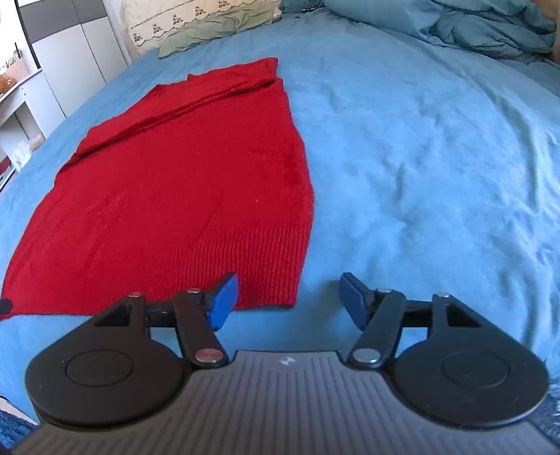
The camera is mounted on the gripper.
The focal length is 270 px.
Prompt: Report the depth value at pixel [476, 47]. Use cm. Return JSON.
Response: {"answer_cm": 34.9}

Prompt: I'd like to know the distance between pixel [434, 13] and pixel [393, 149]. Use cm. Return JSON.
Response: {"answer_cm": 43.5}

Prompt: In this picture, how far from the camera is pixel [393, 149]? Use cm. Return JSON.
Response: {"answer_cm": 19.3}

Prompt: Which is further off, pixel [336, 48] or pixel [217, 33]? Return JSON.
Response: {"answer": "pixel [217, 33]"}

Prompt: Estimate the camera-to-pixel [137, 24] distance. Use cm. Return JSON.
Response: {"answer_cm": 118.1}

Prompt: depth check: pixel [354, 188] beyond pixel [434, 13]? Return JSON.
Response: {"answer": false}

